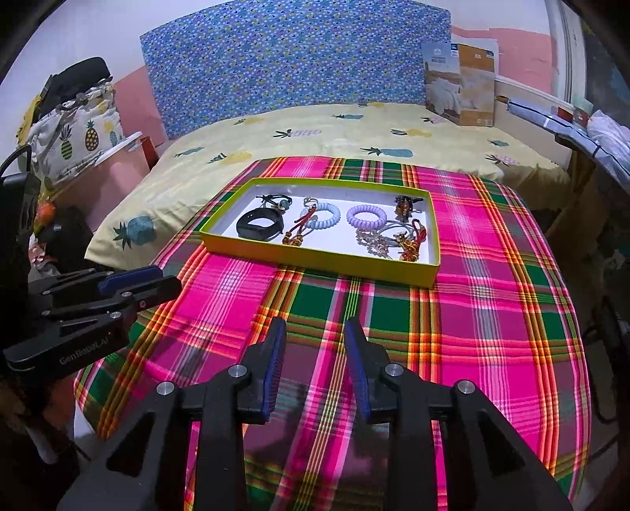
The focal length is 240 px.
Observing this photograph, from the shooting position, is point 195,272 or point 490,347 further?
point 195,272

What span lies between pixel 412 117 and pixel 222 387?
1.455 m

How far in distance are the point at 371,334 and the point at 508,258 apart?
0.727 feet

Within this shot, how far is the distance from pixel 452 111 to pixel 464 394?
1.559 meters

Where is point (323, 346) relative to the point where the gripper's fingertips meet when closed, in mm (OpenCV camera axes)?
(8, 35, 72)

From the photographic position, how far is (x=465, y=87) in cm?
86.2

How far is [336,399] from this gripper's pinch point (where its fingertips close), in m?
0.080

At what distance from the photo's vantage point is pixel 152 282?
0.143 metres

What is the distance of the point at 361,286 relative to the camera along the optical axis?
0.796ft

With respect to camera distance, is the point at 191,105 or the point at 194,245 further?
the point at 191,105

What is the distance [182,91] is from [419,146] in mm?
1369

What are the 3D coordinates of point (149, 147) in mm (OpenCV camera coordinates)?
(-969, -689, 1062)

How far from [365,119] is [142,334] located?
123.0cm

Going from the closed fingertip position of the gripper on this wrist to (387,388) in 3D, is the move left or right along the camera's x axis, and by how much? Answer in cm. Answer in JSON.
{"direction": "right", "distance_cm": 2.4}

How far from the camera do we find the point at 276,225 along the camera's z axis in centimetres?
30.2

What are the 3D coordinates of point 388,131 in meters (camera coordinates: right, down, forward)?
(0.312, -0.553, 0.871)

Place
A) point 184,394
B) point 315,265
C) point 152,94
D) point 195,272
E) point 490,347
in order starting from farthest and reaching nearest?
point 152,94
point 195,272
point 315,265
point 490,347
point 184,394

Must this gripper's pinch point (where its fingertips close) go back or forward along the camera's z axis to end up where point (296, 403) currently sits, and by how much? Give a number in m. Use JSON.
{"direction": "forward", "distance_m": 0.037}

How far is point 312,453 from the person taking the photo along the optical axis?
136 millimetres

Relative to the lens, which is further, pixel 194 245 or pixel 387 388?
pixel 194 245

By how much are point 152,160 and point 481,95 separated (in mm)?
1968

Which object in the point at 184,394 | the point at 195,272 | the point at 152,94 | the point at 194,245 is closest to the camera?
the point at 184,394

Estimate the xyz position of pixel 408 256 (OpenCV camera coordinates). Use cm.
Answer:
(10.5, -0.8, 25.5)

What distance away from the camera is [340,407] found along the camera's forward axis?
161 mm

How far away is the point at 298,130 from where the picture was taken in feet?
3.129

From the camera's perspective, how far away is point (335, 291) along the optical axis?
0.241 metres

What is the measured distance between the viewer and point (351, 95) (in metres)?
1.231
